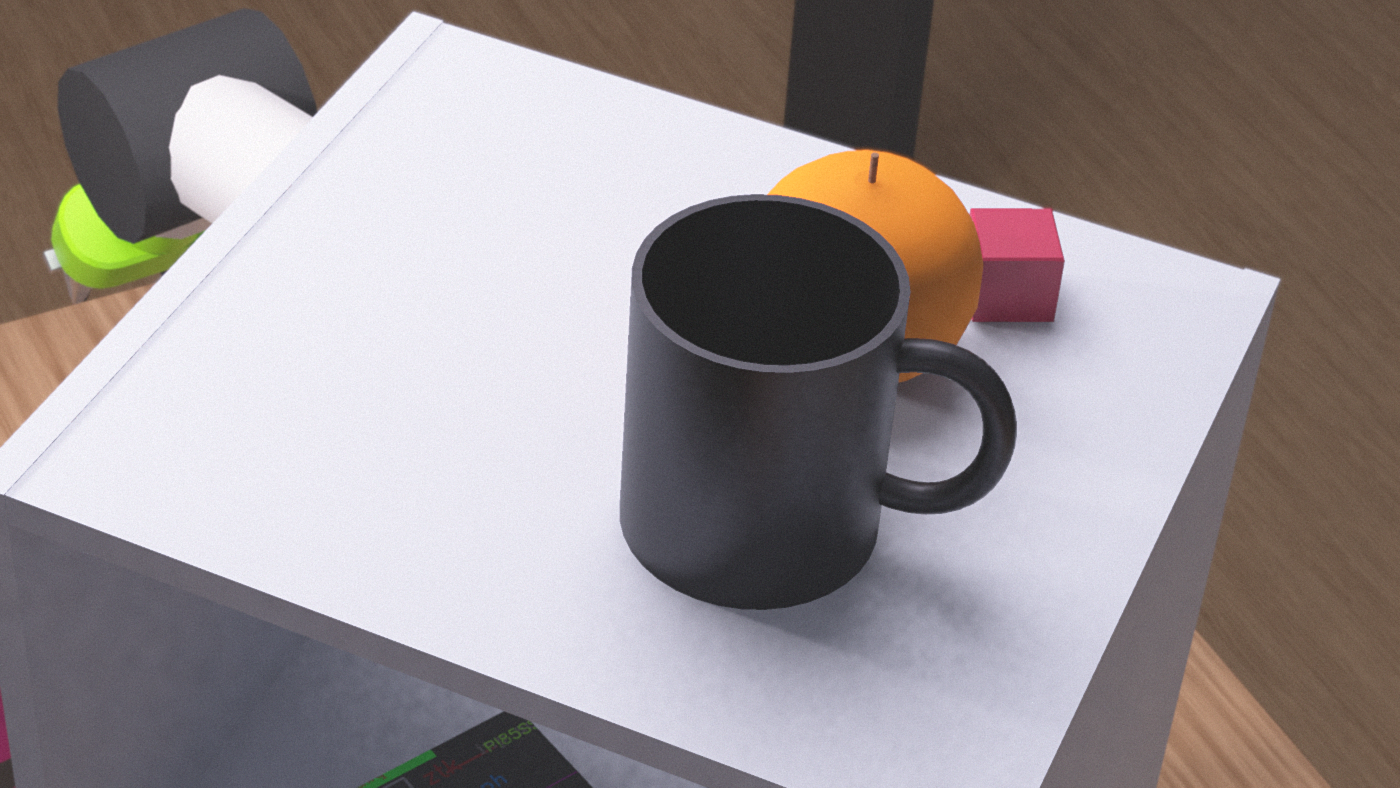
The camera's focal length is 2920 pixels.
Which lies at a shorter distance from the camera: point (439, 696) or point (1055, 230)?
=> Point (1055, 230)
Quick one: depth of the block at (1018, 264)? No need to be exact. Don't use digits.
=> Thirty-eight inches
Work out how much farther point (2, 712) lies from the camera than the mug at (777, 439) does. No need to be exact. Don't use digits.
=> Thirty-two inches
Estimate how far from the lens point (875, 541) is. No need to be exact. Don't use digits.
=> Thirty-five inches
How far is the block at (1018, 264) to the mug at (777, 439)? No need to be exact. Don't use digits.
=> Seven inches
Is point (960, 717) or is point (5, 748) the farther one from the camera?
=> Point (5, 748)
So how far away from us is point (794, 517) in this picture? No need to be exact. Don't use digits.
=> Thirty-three inches
